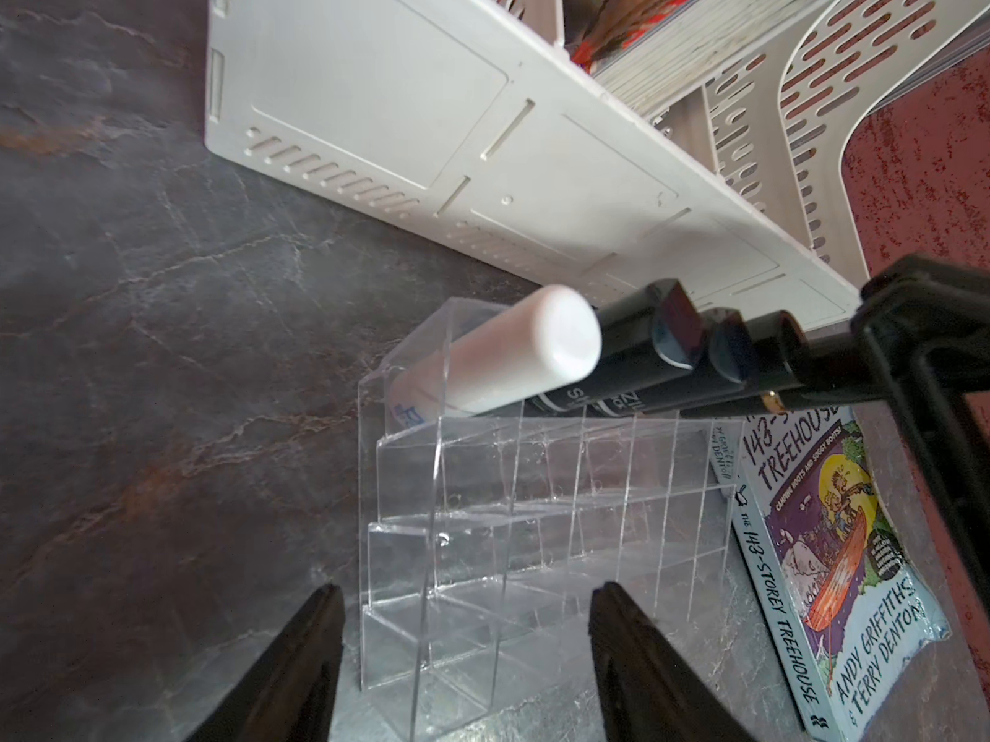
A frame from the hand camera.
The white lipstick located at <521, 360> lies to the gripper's right.
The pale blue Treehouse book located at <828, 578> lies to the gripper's right.
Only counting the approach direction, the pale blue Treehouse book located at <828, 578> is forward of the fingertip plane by 11.7 centimeters.
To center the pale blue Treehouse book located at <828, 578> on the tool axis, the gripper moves 22.9 centimeters to the right and 14.3 centimeters down.
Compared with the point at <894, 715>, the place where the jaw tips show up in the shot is higher.
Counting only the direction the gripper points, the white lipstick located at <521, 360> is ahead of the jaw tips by 1.0 centimeters.
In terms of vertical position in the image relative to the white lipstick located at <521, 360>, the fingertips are further down.
